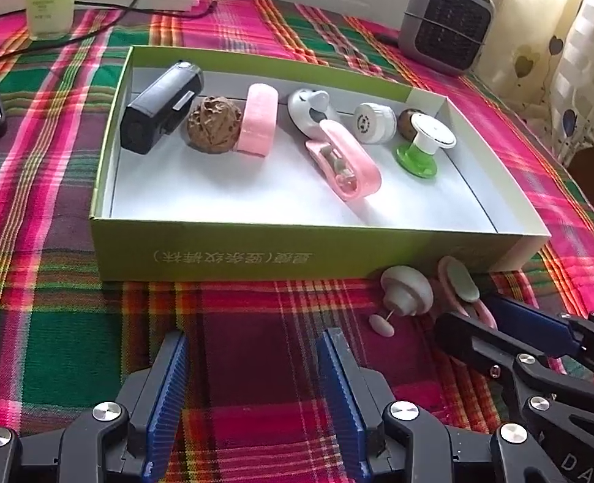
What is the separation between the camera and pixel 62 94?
0.199m

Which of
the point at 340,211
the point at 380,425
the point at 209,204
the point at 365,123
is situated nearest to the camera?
the point at 380,425

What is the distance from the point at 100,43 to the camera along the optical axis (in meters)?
0.255

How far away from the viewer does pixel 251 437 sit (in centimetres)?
11.5

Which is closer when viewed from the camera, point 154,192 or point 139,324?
point 139,324

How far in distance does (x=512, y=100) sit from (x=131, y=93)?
30.13 inches

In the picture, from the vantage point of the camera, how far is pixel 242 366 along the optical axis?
13.1cm

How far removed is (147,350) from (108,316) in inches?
0.79

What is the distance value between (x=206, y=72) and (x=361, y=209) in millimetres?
129

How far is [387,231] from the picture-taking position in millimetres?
145

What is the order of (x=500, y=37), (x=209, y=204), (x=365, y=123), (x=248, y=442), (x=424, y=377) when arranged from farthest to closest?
(x=500, y=37)
(x=365, y=123)
(x=209, y=204)
(x=424, y=377)
(x=248, y=442)

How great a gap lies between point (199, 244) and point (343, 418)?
0.074 m

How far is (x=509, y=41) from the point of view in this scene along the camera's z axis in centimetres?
60.7

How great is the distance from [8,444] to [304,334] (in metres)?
0.113

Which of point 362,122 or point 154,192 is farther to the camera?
point 362,122

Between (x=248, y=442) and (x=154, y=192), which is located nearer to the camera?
(x=248, y=442)

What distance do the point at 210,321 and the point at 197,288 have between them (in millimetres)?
15

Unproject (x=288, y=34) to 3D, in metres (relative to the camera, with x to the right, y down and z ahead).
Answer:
(-0.005, -0.225, 0.369)

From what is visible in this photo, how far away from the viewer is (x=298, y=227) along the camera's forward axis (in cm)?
13.1

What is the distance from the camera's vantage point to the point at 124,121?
0.545ft

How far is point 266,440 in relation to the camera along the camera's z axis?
11.6 cm

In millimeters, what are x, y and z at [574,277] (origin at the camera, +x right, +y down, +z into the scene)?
(224, 28, 242)

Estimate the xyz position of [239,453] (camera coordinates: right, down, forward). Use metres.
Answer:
(-0.017, 0.071, 0.110)
